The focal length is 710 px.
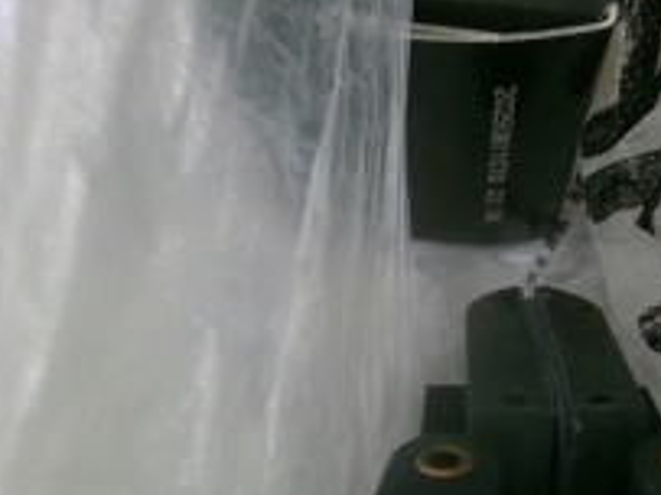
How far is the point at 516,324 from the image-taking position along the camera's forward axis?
94mm

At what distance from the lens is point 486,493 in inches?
2.50

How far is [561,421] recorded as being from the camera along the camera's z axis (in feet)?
0.243

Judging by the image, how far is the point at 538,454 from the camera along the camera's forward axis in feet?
0.243

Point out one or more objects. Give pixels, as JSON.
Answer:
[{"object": "black box", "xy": [503, 141]}, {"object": "film", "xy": [525, 268]}]

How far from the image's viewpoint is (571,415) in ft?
0.241

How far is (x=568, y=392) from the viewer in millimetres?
77
